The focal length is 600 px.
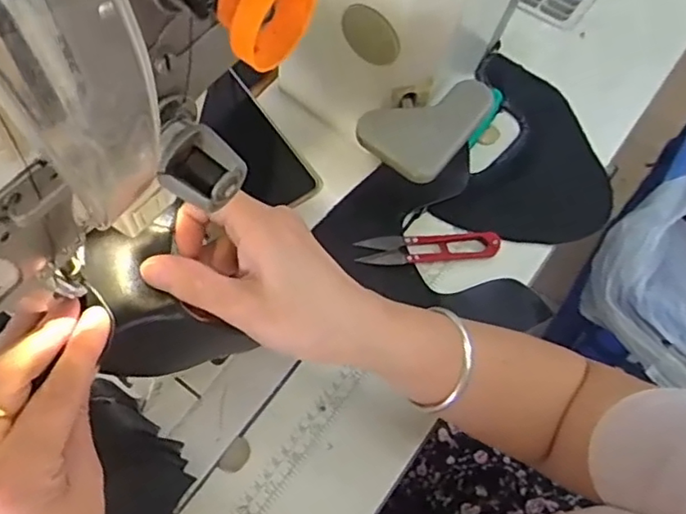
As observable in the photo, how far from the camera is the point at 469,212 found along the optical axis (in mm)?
520

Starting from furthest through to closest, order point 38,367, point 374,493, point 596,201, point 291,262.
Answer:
point 596,201 → point 374,493 → point 291,262 → point 38,367

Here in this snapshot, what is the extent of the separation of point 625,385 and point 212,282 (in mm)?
280

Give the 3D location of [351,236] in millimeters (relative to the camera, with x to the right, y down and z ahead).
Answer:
(7, -18, 512)

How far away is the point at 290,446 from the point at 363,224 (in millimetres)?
190

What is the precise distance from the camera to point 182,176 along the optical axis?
0.573 feet

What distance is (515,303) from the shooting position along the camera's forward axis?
47.8cm

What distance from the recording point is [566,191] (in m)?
0.511

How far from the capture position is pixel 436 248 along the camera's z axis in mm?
500

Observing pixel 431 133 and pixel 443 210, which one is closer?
pixel 431 133

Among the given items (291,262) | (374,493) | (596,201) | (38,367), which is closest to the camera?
(38,367)

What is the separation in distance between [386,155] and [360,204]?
0.260ft

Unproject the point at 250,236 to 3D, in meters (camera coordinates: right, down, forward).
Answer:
(-0.044, -0.010, 0.288)

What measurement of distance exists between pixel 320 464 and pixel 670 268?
41.6 cm

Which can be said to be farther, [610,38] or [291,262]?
[610,38]

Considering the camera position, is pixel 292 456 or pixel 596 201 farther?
pixel 596 201

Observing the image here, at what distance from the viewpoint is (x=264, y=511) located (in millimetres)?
419

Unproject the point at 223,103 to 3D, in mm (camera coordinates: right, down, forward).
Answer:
(-107, -136, 537)

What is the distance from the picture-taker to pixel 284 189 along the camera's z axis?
53.2cm

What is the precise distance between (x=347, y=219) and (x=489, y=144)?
0.496 feet

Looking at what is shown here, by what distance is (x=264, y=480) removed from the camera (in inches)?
16.84

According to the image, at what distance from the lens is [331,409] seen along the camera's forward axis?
0.446 meters

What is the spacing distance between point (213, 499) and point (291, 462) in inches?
2.33
